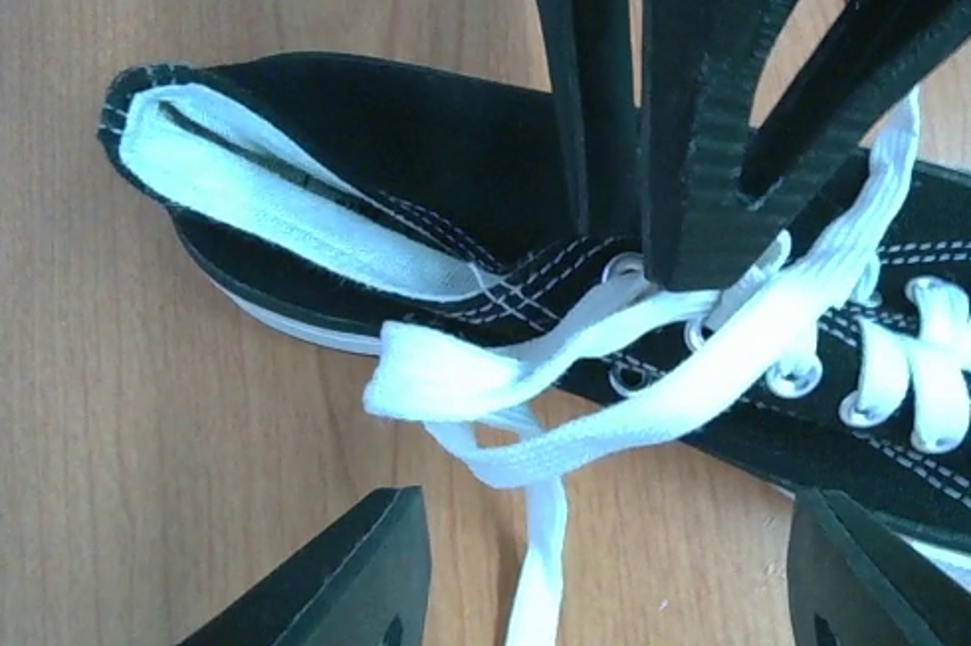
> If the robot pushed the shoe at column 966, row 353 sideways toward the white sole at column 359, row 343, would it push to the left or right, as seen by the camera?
left
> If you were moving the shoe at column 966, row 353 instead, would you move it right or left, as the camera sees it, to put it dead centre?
left
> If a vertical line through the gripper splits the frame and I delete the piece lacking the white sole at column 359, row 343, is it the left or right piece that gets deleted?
right
